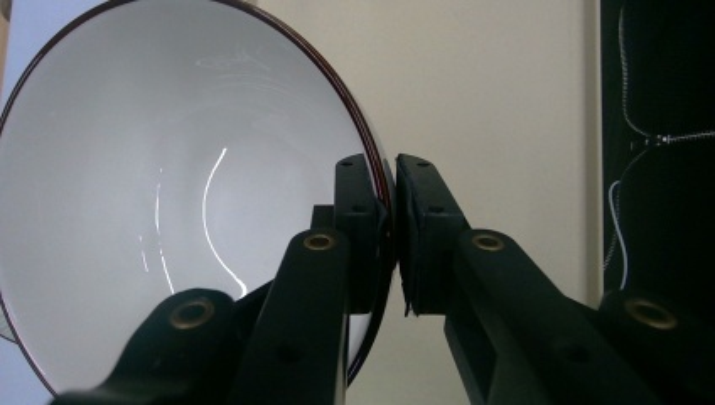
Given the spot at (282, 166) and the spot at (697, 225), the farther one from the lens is the spot at (697, 225).
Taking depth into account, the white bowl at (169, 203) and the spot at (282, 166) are six centimetres apart.
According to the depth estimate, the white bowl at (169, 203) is eighteen centimetres from the camera.
